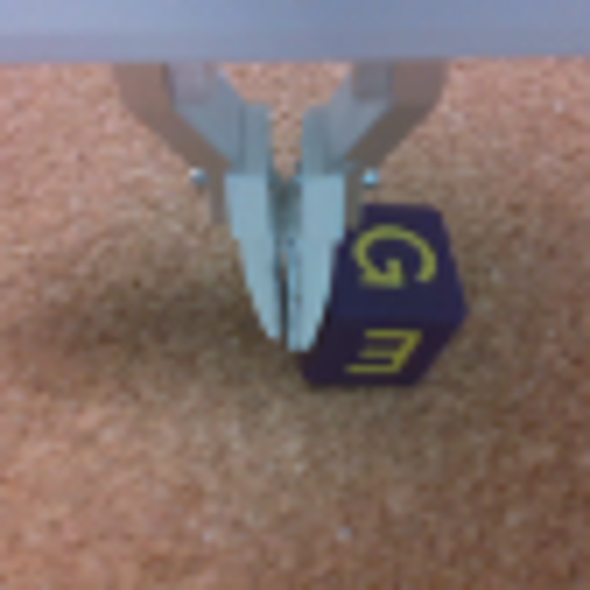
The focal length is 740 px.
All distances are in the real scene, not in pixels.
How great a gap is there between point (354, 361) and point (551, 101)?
0.12 metres

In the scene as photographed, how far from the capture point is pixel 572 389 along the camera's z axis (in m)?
0.20

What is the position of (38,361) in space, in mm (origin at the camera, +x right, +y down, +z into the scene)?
(-71, 18, 200)

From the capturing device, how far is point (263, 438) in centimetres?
18.9

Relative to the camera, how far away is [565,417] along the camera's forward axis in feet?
0.64

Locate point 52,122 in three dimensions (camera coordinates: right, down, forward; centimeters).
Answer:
(-8.3, -5.8, 24.7)

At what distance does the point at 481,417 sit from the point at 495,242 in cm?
6.0

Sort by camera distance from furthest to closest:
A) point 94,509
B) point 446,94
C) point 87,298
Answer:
1. point 446,94
2. point 87,298
3. point 94,509

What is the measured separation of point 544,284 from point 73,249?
5.51 inches

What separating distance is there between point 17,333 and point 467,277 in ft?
0.42

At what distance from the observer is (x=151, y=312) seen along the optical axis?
0.21 metres

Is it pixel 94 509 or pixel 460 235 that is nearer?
pixel 94 509

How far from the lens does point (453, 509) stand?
0.596 ft

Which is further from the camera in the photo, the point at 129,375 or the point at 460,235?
the point at 460,235

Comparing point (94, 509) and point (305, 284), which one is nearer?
point (94, 509)

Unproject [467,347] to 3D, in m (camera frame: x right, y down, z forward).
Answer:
(0.046, 0.014, 0.207)

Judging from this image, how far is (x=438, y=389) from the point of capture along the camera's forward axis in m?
0.20

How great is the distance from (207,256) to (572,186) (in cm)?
12.0

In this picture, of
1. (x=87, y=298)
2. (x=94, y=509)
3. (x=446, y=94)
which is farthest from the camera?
(x=446, y=94)

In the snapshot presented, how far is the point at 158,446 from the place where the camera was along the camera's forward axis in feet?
0.61

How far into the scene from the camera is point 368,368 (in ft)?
0.92

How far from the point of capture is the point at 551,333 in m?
0.21
